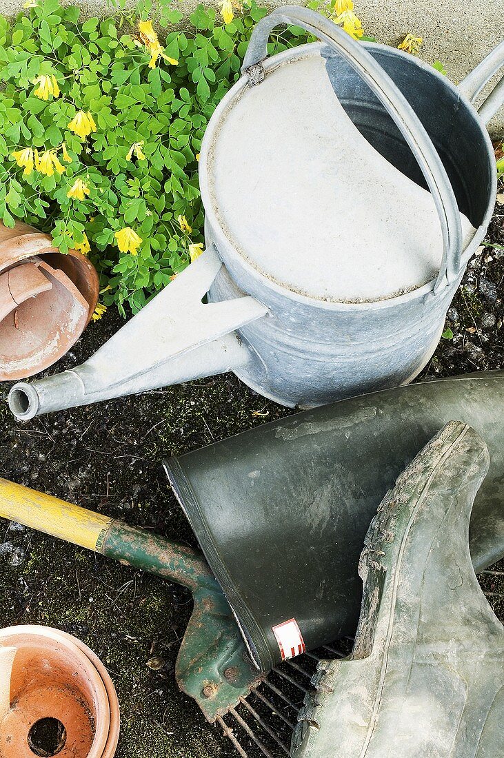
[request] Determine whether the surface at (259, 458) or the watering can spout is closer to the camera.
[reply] the watering can spout
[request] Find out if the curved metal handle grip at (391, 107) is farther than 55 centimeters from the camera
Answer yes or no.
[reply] yes
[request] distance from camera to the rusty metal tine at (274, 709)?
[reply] Close to 98.4 centimeters.
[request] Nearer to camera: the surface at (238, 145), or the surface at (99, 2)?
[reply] Going with the surface at (238, 145).
